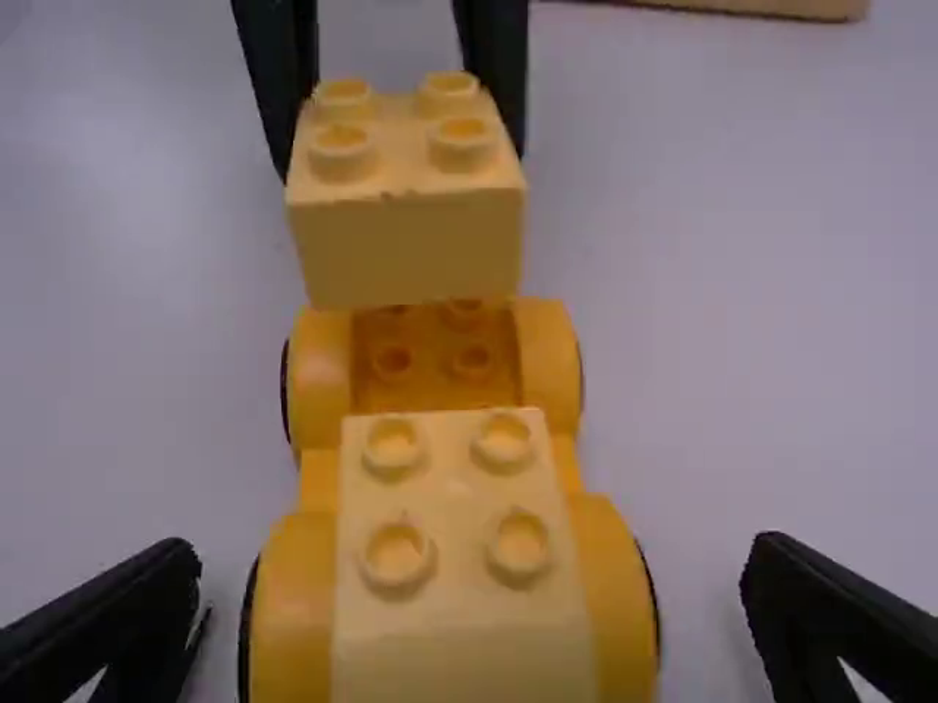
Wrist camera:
hand lined up w/ the small yellow plastic block at pixel [405, 183] to within 1.3 in? Yes or no? -> No
Suppose you drive the end effector forward by 0.74 in. Would you still come up short of the small yellow plastic block at pixel [405, 183]? Yes or no? -> No
